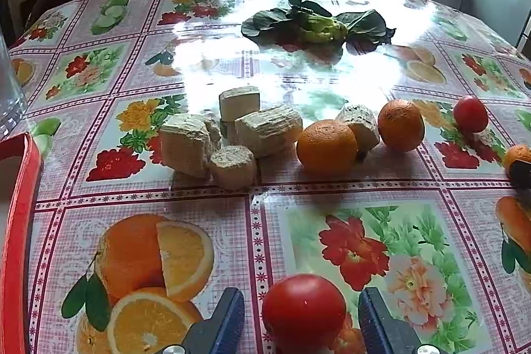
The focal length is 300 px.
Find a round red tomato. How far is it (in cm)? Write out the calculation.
Position in the image: (303, 310)
Endpoints: (262, 316), (345, 307)
Apparent size = √((345 − 262)² + (316 − 307)²) = 83 px
Physical size ≈ 3.1 cm
Distance = focal length × physical size ÷ apparent size = 300 × 3.1 ÷ 83 = 11.2 cm
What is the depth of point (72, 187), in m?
0.154
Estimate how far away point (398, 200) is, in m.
0.175
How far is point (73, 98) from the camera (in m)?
0.211
